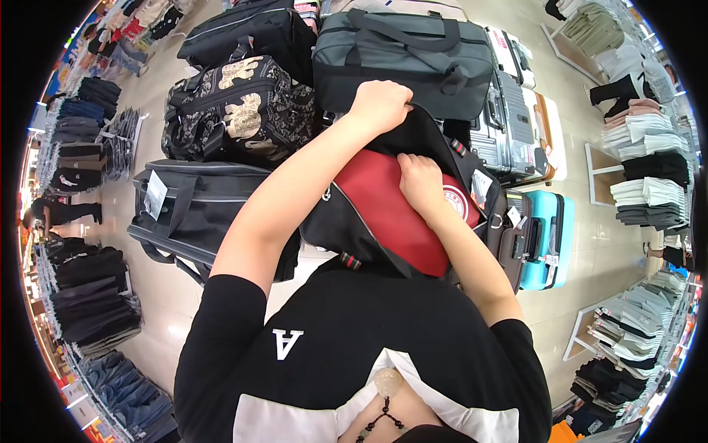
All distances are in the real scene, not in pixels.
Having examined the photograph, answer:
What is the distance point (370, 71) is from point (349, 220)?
1.127 feet

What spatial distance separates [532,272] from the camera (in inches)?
27.22

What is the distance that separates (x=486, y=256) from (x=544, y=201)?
66.1 centimetres

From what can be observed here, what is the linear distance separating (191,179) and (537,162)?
3.469 ft

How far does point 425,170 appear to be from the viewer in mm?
348

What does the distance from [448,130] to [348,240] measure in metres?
0.532

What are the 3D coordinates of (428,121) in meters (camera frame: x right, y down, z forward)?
(0.106, -0.172, 0.338)

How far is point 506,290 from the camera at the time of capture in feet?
0.948

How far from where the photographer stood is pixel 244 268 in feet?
0.672

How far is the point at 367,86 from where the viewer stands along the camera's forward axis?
0.283 meters

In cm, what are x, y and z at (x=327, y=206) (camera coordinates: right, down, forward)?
(-6.5, -3.1, 39.2)

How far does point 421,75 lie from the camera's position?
1.385 feet

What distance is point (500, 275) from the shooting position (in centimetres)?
30.0

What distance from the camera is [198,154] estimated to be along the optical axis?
1.391ft

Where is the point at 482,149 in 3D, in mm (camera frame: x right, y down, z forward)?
(379, -239, 630)

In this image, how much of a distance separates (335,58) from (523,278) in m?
0.978

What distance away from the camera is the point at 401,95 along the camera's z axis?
10.99 inches
